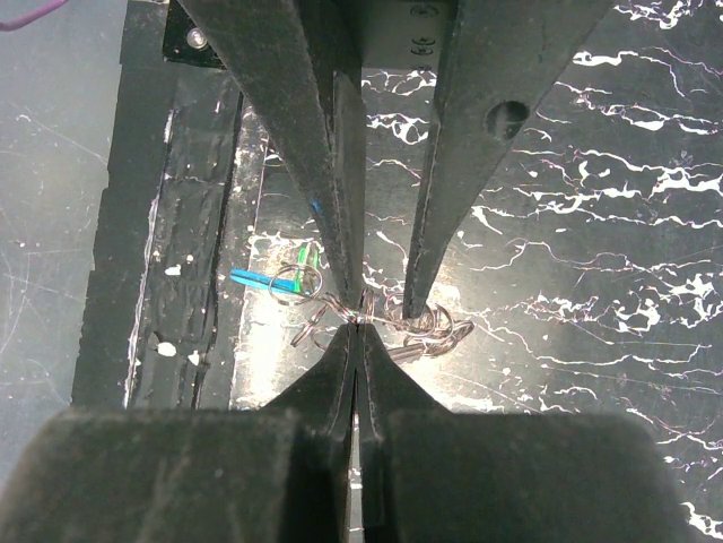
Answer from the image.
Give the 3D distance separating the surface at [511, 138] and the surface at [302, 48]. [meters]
0.044 meters
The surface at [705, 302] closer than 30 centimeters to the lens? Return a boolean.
false
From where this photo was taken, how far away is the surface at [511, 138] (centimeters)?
9.0 centimeters
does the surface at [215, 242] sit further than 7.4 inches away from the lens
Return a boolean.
true
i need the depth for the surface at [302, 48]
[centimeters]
7.7 centimeters
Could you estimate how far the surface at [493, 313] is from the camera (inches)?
16.5 inches
